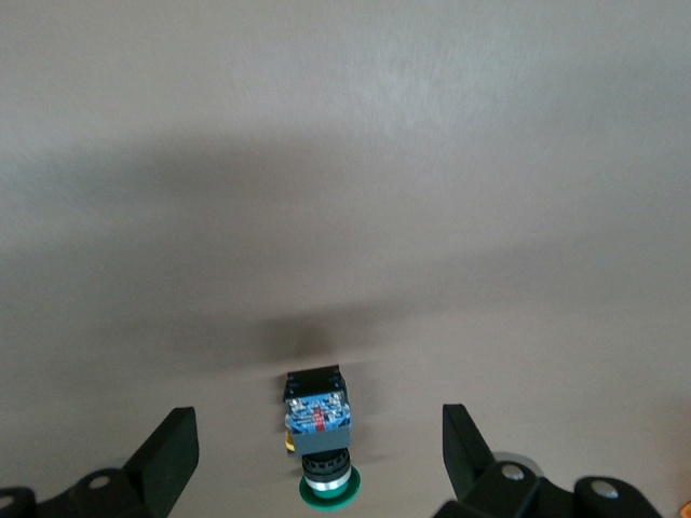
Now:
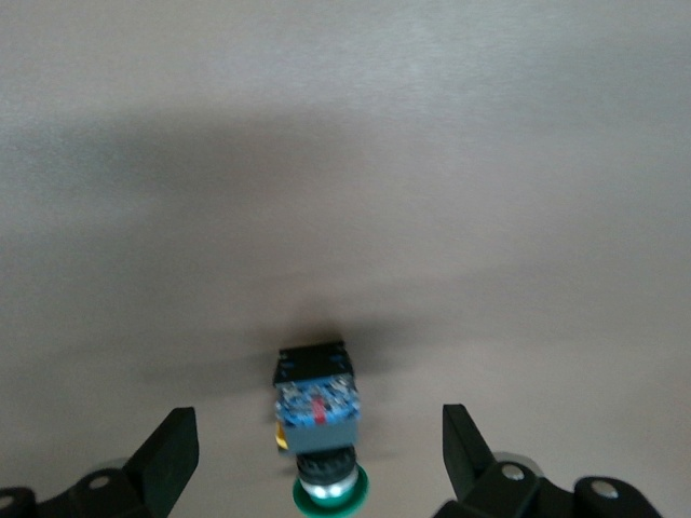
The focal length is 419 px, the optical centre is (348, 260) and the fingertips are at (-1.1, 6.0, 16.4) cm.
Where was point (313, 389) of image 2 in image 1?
[314, 403]
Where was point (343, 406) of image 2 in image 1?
[338, 416]
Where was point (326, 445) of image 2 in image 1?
[325, 447]
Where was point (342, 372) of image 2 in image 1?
[337, 390]
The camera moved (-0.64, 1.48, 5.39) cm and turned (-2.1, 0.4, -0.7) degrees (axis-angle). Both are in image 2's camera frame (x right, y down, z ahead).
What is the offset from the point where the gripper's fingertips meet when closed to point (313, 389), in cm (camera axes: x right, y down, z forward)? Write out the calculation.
Match in image 1: (314, 403)
Lens distortion: small
With the camera's turn undone = (314, 403) rotated by (2.1, -0.4, 0.7) degrees = (310, 386)
Parallax in x = 310 - 313 = -3 px, too small to triangulate
Depth by eye ≈ 17.6 cm
Right of the camera = (x - centre x) · depth / focal length = (313 - 348) · 17.6 / 419 = -1.5 cm
Down from the camera = (y - centre y) · depth / focal length = (389 - 260) · 17.6 / 419 = 5.4 cm
Offset = (right, down, depth) - fingertips = (-1.5, 5.4, 17.6) - (-1.1, 6.0, 16.4) = (-0.4, -0.6, 1.2) cm
Between the fingers? maybe
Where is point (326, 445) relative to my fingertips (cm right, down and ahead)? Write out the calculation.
Match in image 1: (325, 447)
Lens distortion: small
With the camera's turn undone = (325, 447) rotated by (2.1, -0.4, 0.7) degrees = (320, 429)
Parallax in y = 429 - 445 = -16 px
Pixels from centre = 429 - 260 = 169 px
Depth = (focal length · move down - pixels from centre · move ahead) / parallax = (419 · 1.48 - 169 · 5.39) / (-16) = (620.12 - 910.91) / (-16) = -290.79 / (-16) = 18.2 cm
Right of the camera = (x - centre x) · depth / focal length = (326 - 348) · 18.2 / 419 = -1.0 cm
Down from the camera = (y - centre y) · depth / focal length = (445 - 260) · 18.2 / 419 = 8.0 cm
Offset = (right, down, depth) - fingertips = (-1.0, 8.0, 18.2) - (-1.1, 6.0, 16.4) = (0.1, 2.0, 1.8) cm
Between the fingers? no
